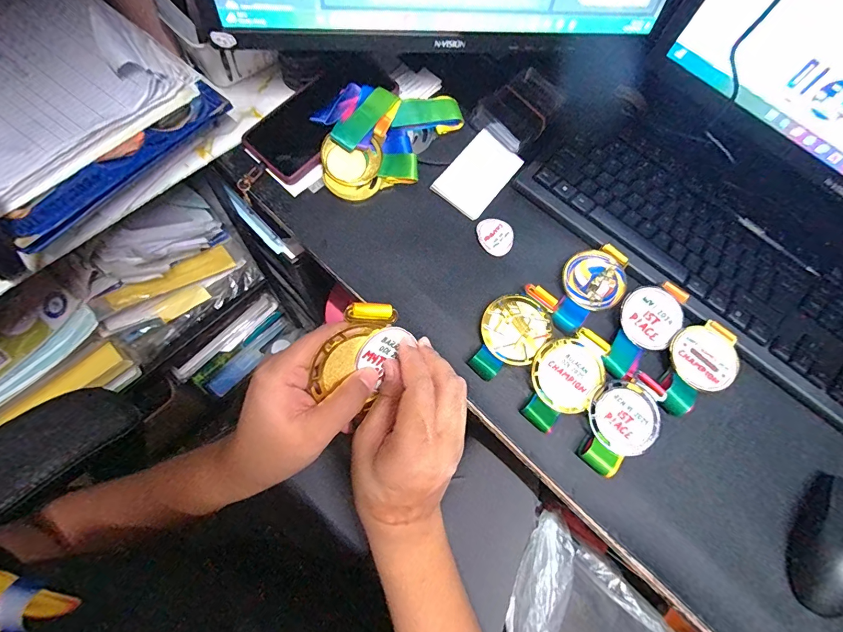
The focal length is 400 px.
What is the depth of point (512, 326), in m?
0.366
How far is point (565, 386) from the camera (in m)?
0.355
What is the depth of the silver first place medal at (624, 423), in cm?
35.2
